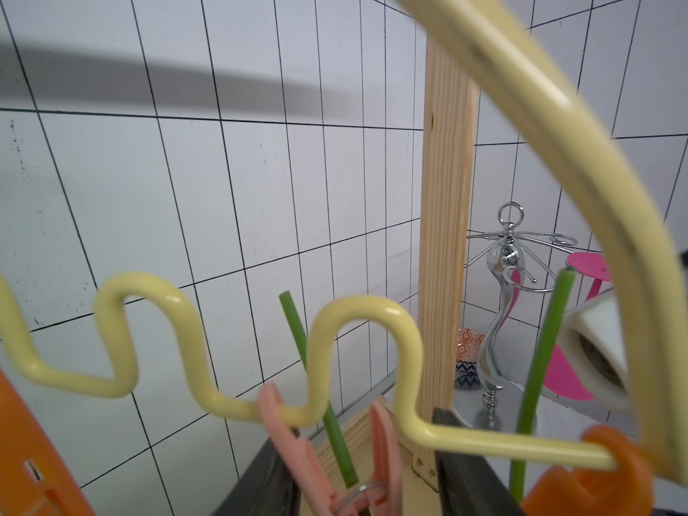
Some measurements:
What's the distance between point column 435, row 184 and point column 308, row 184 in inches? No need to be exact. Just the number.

7

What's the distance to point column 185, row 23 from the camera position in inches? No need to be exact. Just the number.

11

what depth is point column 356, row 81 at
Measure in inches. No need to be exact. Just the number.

16

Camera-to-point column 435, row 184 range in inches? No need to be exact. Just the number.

11

